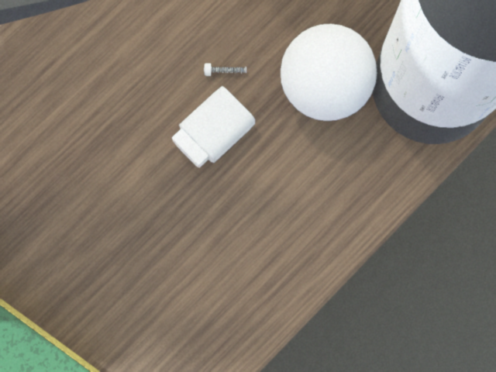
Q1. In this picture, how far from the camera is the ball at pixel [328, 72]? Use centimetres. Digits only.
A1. 47.7

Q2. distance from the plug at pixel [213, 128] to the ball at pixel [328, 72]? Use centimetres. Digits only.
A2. 7.9

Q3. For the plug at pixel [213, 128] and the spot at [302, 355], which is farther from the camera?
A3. spot at [302, 355]

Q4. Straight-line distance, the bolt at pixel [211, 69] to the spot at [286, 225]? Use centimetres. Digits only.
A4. 10.8

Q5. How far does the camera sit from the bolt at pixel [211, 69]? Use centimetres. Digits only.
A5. 53.1

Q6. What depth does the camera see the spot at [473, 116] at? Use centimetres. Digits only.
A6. 46.7

